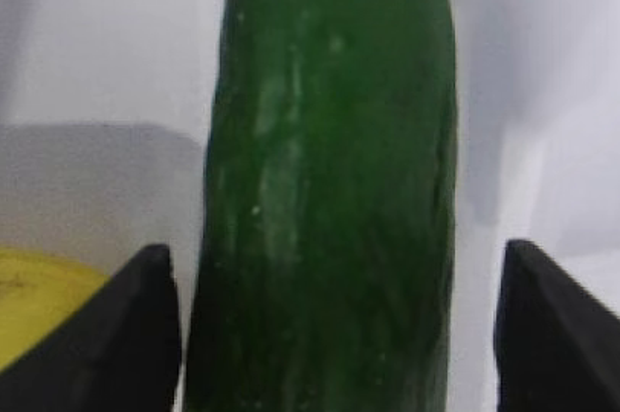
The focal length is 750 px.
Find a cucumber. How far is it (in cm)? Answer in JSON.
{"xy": [324, 180], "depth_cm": 10.1}
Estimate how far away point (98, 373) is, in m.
0.08
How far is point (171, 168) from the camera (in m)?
0.15
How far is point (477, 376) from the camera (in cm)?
14.2
